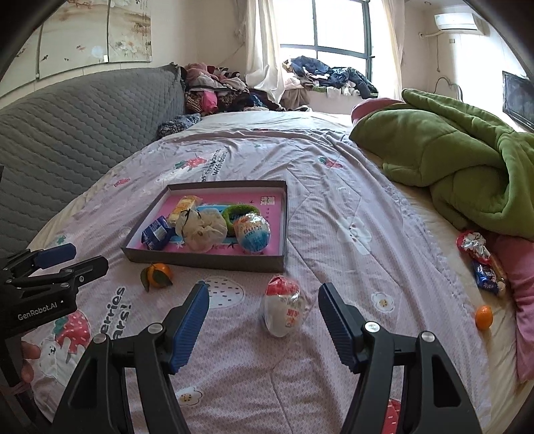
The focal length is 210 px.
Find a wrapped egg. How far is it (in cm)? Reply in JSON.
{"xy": [284, 305], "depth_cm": 20.6}
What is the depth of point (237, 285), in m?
0.278
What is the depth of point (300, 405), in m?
0.151
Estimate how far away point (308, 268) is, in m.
0.295
